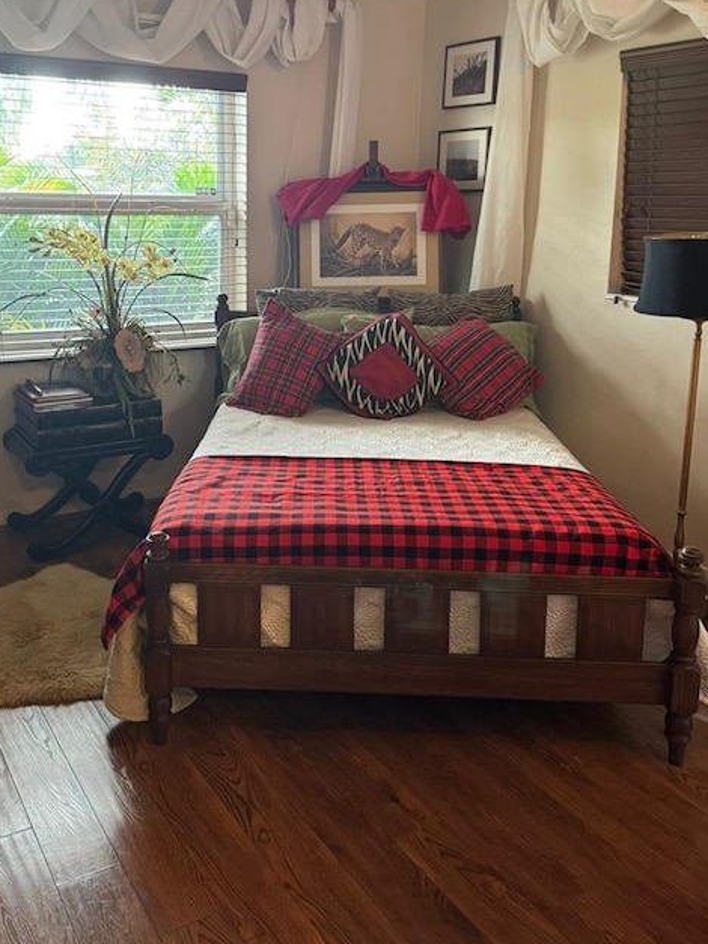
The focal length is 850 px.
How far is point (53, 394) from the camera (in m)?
3.557
